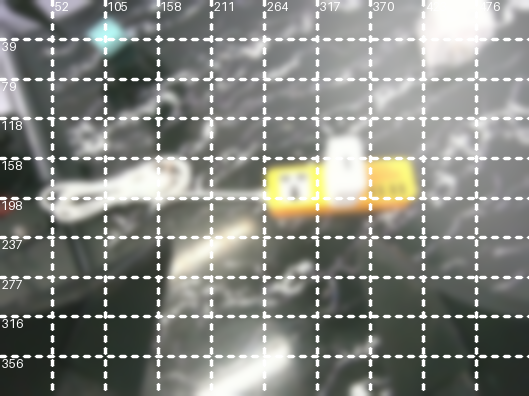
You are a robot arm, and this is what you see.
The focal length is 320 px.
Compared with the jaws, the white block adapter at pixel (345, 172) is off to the right.
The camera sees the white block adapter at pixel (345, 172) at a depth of 294 millimetres.
